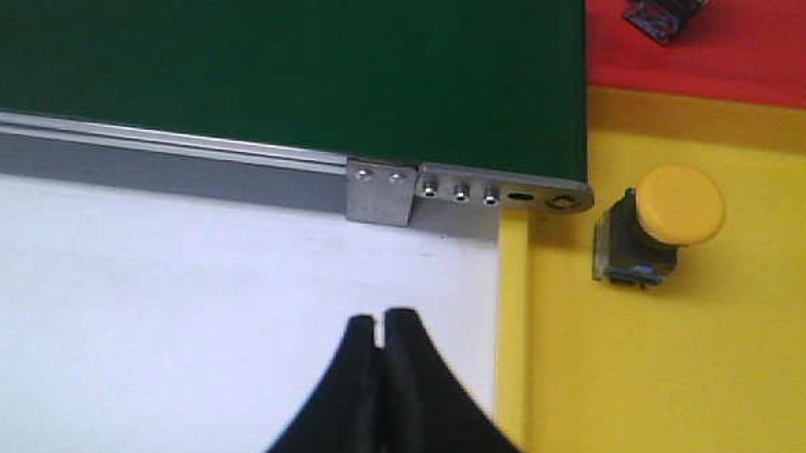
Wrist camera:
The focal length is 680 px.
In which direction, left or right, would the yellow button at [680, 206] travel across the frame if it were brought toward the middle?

left

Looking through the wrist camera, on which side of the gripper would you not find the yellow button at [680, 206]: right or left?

left

